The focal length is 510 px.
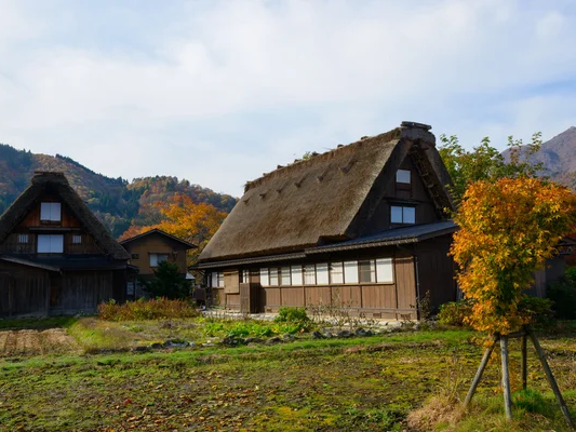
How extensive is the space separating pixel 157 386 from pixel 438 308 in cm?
1265

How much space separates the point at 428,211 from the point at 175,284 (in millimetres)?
16665

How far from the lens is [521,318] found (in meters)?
5.68

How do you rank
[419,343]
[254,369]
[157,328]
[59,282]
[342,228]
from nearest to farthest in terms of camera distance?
[254,369] < [419,343] < [157,328] < [342,228] < [59,282]

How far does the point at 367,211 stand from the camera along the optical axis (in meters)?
22.6

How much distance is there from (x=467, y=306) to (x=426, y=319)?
239 centimetres

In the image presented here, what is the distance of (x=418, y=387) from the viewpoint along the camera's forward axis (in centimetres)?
765

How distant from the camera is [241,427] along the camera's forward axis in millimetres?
5871

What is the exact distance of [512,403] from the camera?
222 inches

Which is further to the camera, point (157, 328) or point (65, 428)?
point (157, 328)

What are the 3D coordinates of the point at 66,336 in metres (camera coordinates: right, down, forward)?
(-8.01, 4.36, 18.26)

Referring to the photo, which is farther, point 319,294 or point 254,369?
point 319,294

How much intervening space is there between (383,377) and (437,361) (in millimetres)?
2028

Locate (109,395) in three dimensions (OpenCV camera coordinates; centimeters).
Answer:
(-272, 274, 772)

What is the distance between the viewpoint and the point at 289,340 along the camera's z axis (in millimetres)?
13748

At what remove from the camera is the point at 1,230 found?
3086cm

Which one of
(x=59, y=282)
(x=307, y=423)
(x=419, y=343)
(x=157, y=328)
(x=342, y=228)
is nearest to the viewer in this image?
(x=307, y=423)

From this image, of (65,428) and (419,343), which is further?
(419,343)

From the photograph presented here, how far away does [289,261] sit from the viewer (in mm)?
25542

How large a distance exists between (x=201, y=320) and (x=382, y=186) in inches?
394

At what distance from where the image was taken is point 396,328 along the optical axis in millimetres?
15805

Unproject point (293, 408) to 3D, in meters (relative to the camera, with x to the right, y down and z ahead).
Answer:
(0.07, 2.51, 6.65)

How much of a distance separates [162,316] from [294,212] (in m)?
8.61
